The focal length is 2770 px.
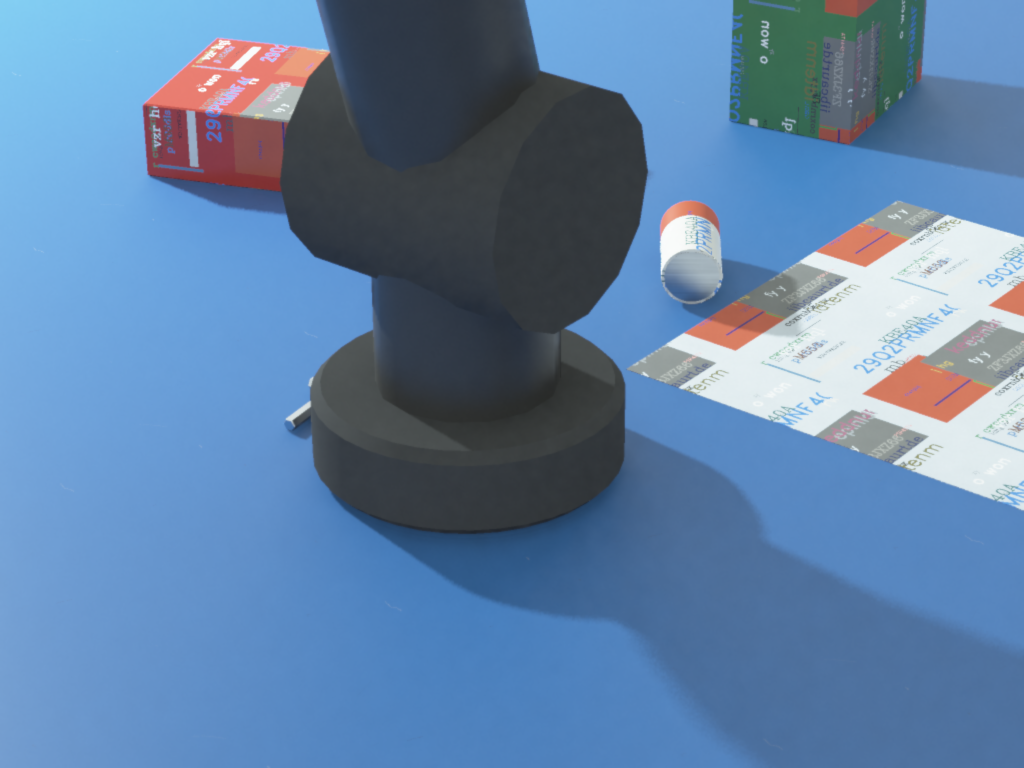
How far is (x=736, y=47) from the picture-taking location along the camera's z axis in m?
1.34

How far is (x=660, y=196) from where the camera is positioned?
1.28m

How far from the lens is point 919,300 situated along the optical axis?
1.18 m

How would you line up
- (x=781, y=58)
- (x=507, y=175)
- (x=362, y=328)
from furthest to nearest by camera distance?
(x=781, y=58) → (x=362, y=328) → (x=507, y=175)

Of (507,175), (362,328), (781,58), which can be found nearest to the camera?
(507,175)

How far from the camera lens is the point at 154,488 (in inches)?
41.20

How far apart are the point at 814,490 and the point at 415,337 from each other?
16.3 centimetres

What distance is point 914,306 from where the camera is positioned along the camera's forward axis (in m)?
1.18

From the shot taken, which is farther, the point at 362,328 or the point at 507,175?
the point at 362,328

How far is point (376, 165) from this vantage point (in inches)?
38.40

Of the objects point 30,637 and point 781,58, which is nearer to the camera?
point 30,637

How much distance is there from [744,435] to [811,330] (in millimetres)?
96

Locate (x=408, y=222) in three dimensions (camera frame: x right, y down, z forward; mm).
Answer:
(-36, -57, 971)

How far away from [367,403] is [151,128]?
310mm

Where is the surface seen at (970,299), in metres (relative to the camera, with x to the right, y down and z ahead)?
(0.196, -0.036, 1.183)

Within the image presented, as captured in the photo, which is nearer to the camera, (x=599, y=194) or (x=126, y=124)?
(x=599, y=194)

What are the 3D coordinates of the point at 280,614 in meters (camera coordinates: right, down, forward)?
(-0.081, 0.081, 0.969)

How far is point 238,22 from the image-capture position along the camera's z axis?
1.48m

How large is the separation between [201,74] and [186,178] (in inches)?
2.17

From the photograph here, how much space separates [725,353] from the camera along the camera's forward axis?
3.741 ft

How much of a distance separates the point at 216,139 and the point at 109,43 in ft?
0.66

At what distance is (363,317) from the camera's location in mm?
1172

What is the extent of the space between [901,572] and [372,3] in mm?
277
